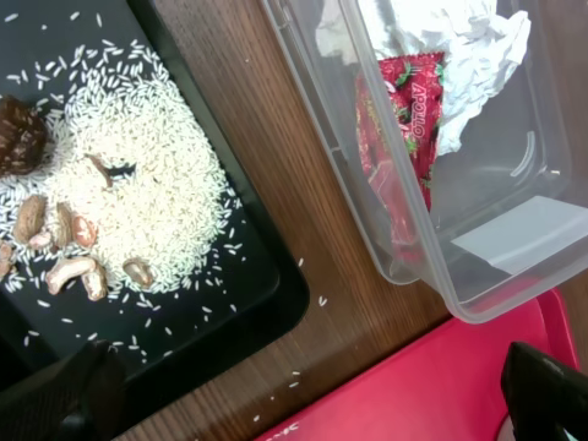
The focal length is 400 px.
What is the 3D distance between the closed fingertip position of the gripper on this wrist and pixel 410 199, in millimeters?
115

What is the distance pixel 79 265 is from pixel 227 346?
0.349 feet

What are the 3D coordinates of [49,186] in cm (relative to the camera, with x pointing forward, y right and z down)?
(23.6, -14.1, -1.9)

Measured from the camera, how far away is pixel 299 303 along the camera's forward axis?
0.28 metres

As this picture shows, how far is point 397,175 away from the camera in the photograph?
0.19 metres

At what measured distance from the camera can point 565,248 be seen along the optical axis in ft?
0.75

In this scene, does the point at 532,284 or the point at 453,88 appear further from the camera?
the point at 453,88

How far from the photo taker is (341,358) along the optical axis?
31.2cm

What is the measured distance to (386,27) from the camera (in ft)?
0.83

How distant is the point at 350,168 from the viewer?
282 mm

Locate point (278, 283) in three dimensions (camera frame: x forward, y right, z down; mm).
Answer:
(284, -11, 45)

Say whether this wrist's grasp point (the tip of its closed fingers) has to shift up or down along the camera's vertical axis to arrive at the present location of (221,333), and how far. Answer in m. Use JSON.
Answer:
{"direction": "down", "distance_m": 0.045}

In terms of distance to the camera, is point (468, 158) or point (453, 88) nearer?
point (453, 88)

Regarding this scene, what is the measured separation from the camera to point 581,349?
381 millimetres

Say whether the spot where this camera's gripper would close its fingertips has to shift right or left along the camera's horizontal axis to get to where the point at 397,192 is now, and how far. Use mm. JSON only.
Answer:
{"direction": "right", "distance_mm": 49}

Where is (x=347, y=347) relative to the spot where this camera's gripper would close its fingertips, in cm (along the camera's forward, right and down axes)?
(21.7, 3.8, 6.6)

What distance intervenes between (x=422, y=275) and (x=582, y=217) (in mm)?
118

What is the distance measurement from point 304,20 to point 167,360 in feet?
0.80

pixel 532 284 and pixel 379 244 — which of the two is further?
pixel 379 244

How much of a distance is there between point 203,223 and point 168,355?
95mm

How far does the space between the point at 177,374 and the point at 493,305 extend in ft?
0.67

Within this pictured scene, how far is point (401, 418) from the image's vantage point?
33.6cm

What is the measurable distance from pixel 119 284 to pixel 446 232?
0.24 m

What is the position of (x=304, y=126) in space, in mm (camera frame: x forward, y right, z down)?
(269, 7, -63)

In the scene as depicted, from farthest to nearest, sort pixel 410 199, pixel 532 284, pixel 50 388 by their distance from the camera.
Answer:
pixel 532 284, pixel 410 199, pixel 50 388

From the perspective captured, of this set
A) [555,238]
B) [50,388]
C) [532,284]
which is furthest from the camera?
[555,238]

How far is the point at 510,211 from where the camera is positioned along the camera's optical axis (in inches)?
11.98
